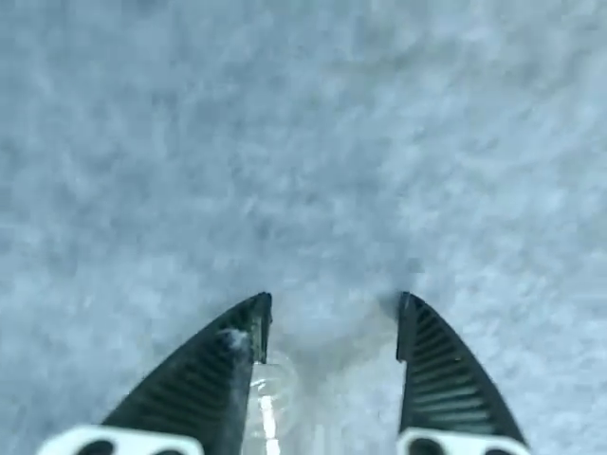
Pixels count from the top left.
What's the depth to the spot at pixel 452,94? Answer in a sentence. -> Looking through the camera, the spot at pixel 452,94 is about 9.6 cm away.
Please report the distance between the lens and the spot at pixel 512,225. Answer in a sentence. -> Judging by eye, the spot at pixel 512,225 is 10.9 cm from the camera.
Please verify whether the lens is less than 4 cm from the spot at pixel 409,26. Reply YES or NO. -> NO
